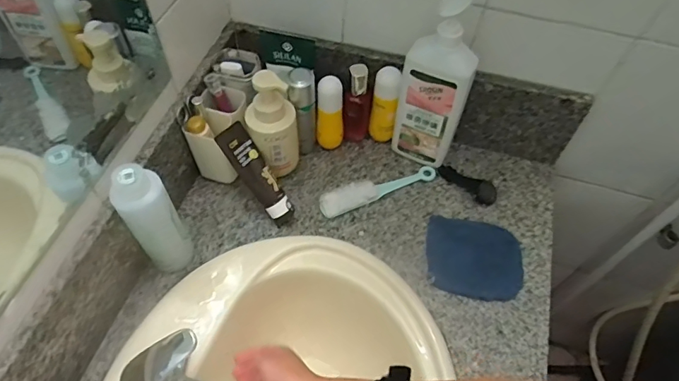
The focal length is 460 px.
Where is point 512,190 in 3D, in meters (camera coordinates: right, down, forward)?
(0.290, -0.001, 0.777)

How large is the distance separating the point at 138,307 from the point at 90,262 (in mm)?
128

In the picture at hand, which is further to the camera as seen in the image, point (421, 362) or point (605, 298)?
point (605, 298)

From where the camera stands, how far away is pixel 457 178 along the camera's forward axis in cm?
78.2

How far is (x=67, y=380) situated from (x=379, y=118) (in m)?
0.581

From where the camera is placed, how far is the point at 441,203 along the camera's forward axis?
759 mm

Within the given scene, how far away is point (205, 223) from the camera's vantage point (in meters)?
0.737

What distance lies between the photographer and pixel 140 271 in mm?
666

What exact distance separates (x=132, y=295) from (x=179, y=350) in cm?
13.5

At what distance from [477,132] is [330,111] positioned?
262 millimetres

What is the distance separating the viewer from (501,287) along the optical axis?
682 mm

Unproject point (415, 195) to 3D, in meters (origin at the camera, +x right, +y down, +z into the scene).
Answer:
(0.127, 0.009, 0.767)

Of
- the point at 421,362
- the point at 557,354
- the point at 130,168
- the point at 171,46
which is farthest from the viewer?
the point at 557,354

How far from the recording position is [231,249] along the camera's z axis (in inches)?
27.97

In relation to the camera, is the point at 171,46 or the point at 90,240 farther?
the point at 171,46

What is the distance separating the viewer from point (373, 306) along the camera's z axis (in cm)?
66.2

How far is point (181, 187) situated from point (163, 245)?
143 millimetres

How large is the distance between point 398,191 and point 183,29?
1.503ft

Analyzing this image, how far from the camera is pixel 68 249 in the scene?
535mm

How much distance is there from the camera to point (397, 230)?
73.3 centimetres

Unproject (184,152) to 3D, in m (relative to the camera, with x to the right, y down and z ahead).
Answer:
(-0.241, -0.059, 0.713)

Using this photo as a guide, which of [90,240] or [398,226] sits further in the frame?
[398,226]

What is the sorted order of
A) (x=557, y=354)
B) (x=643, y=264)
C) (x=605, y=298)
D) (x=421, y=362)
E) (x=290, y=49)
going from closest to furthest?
(x=421, y=362) < (x=290, y=49) < (x=643, y=264) < (x=605, y=298) < (x=557, y=354)
